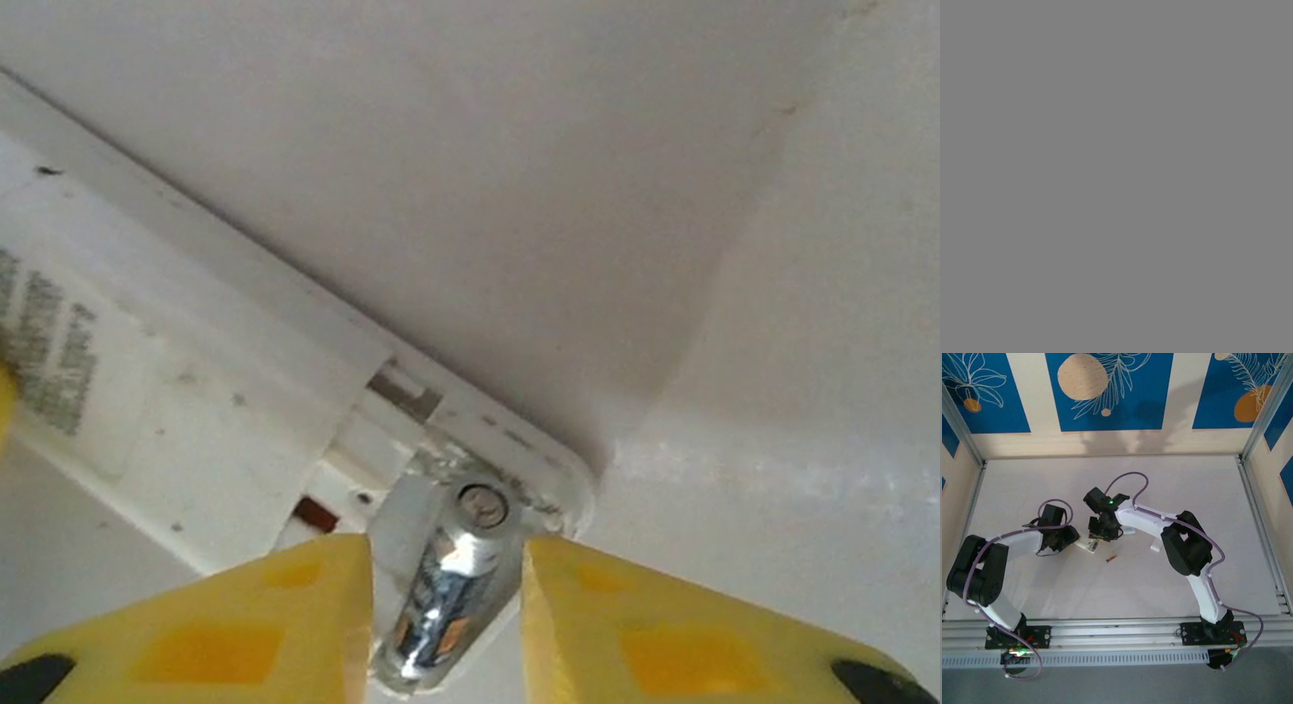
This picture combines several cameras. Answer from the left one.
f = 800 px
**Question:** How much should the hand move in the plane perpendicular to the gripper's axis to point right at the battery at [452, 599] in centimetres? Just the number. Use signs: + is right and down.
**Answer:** +0.1, +1.6

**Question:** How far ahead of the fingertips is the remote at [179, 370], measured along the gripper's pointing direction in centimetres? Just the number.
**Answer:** 2.5

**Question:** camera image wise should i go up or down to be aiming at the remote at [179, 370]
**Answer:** up

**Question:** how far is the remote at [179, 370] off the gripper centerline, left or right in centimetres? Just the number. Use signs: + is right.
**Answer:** -3.8

